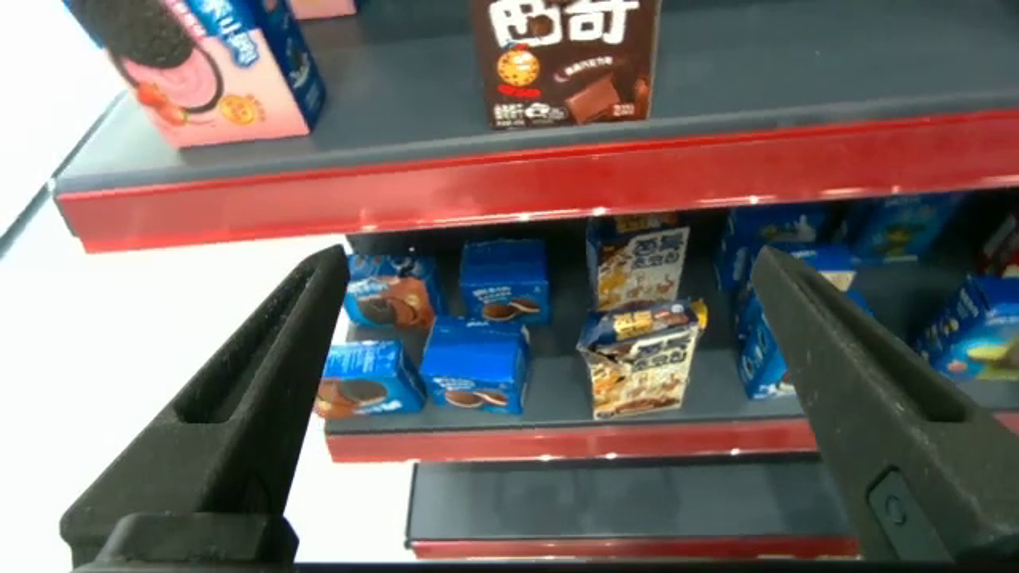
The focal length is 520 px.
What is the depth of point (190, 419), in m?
0.080
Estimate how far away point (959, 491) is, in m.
0.068
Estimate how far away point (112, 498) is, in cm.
6.7
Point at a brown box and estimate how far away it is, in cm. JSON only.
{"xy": [567, 59], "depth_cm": 22.3}
